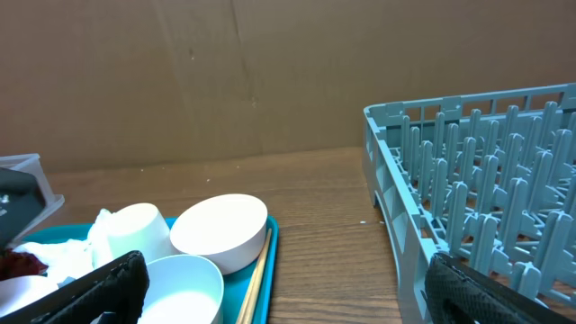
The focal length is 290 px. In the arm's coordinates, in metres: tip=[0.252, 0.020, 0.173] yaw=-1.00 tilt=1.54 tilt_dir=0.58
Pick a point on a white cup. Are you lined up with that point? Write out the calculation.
White cup: pixel (137, 229)
Spot straight below the gripper: below the picture
Offset right in the picture ≈ -0.176 m
Offset up in the picture ≈ 0.174 m
Picture right, in the arm's axes = (cos(yaw), sin(yaw)) = (cos(-1.00), sin(-1.00)) = (0.540, -0.841)
Picture up, in the arm's axes = (-sin(yaw), cos(yaw)) = (0.841, 0.540)
Move = offset right × picture right + offset up × picture up = -0.176 × (0.540, -0.841) + 0.174 × (0.841, 0.540) = (0.051, 0.242) m
Goal = tip + move = (0.252, 0.020) + (0.051, 0.242) = (0.303, 0.262) m
Length of the move = √(0.051² + 0.242²) = 0.247 m
Lined up (within 0.02 m)? 0.247 ≥ 0.02, so no
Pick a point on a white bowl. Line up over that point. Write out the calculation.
White bowl: pixel (219, 229)
Spot straight below the gripper: below the picture
Offset right in the picture ≈ -0.102 m
Offset up in the picture ≈ 0.207 m
Picture right, in the arm's axes = (cos(yaw), sin(yaw)) = (cos(-1.00), sin(-1.00)) = (0.540, -0.841)
Picture up, in the arm's axes = (-sin(yaw), cos(yaw)) = (0.841, 0.540)
Move = offset right × picture right + offset up × picture up = -0.102 × (0.540, -0.841) + 0.207 × (0.841, 0.540) = (0.119, 0.198) m
Goal = tip + move = (0.252, 0.020) + (0.119, 0.198) = (0.371, 0.218) m
Length of the move = √(0.119² + 0.198²) = 0.231 m
Lined up before moving (within 0.02 m)? 0.231 ≥ 0.02, so no
